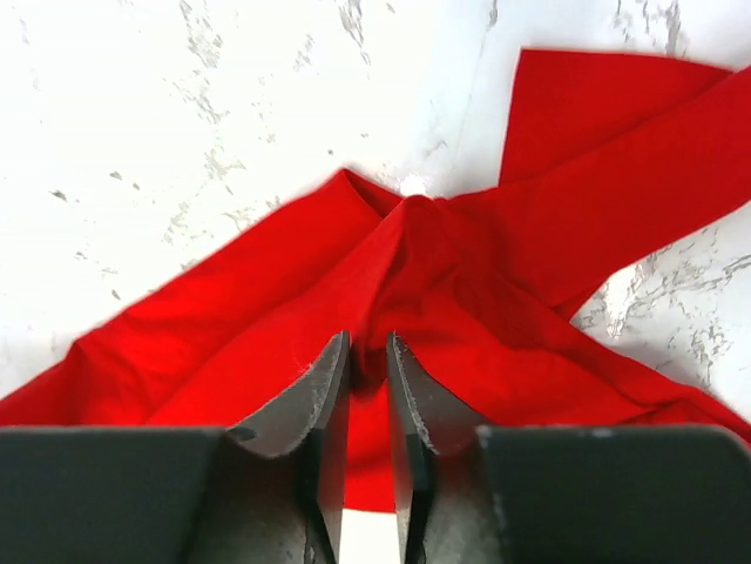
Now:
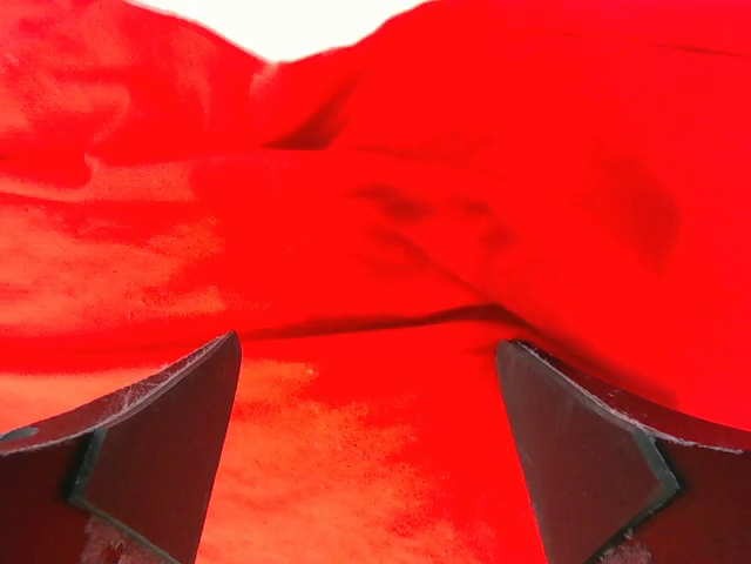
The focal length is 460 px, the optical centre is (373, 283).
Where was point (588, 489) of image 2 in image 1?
on the gripper
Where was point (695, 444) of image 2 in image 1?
on the gripper
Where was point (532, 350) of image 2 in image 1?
on the gripper
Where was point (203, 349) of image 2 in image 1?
on the gripper
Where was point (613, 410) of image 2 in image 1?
on the gripper
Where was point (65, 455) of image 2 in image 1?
on the gripper
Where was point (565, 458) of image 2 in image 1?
on the gripper
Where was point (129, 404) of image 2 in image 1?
on the gripper
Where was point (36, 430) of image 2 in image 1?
on the gripper
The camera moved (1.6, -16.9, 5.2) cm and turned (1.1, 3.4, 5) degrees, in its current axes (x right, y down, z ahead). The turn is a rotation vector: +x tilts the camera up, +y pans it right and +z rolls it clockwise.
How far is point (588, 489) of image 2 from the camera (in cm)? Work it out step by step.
In image 1: it moves with the camera, so can't triangulate
Depth ≈ 8.8 cm
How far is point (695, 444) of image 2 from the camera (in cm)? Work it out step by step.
In image 1: it moves with the camera, so can't triangulate
Depth ≈ 6.2 cm
